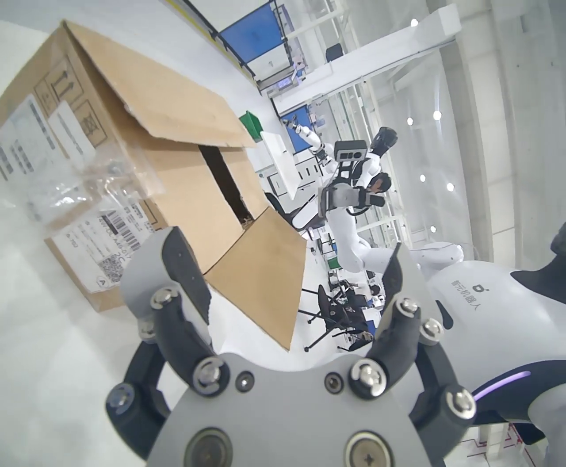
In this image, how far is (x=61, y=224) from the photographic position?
0.677 feet

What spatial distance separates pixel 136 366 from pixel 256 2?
164.51 inches

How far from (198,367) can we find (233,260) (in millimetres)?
197

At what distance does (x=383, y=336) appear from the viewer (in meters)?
0.074

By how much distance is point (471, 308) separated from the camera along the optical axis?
1.146 ft

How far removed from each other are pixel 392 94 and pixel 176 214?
21.159ft

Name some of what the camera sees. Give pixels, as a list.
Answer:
- clear plastic bag (89, 186)

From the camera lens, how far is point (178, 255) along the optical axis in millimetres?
100

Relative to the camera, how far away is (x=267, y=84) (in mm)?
5047

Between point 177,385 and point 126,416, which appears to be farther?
point 177,385

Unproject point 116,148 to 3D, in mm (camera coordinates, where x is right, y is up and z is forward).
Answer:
(-138, 68, 162)

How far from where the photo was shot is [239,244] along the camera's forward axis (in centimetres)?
28.0

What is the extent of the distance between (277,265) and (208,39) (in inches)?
162.33

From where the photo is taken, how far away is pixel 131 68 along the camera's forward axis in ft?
0.619

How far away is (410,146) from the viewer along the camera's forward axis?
17.287 feet

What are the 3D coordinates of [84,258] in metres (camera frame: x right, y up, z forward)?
(-0.216, -0.027, 0.212)

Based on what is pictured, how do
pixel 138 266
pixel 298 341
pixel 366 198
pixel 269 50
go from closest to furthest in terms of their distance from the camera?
pixel 138 266
pixel 366 198
pixel 298 341
pixel 269 50

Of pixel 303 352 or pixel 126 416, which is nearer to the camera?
pixel 126 416
